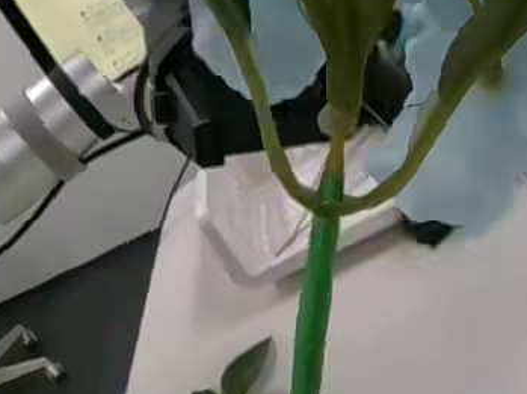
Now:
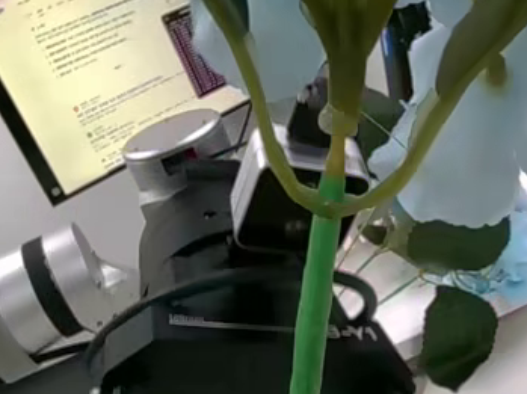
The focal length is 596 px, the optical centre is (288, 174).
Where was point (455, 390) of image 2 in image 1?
[434, 247]
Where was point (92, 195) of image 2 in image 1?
hidden
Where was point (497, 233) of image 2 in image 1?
hidden
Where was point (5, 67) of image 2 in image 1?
out of view
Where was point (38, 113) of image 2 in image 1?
[46, 20]
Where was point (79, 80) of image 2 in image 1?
out of view
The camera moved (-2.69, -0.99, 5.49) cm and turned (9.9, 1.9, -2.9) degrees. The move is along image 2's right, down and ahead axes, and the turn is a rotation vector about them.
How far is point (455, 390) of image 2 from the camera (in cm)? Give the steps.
In image 1: (434, 247)
Lens distortion: small
With the camera's turn undone = (434, 247) rotated by (-9.9, -1.9, 2.9) degrees = (412, 361)
Shift in x = 412 - 455 = -43 px
Pixels from centre = 412 - 288 = 124 px
Depth = (focal length * move right - pixels from centre * move ahead) / shift = (596 * (-2.69) - 124 * 5.49) / (-43) = (-1603.24 - 680.76) / (-43) = -2284 / (-43) = 53.1 cm
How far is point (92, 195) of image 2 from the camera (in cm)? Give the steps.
In image 1: hidden, so can't triangulate
Depth: about 228.2 cm
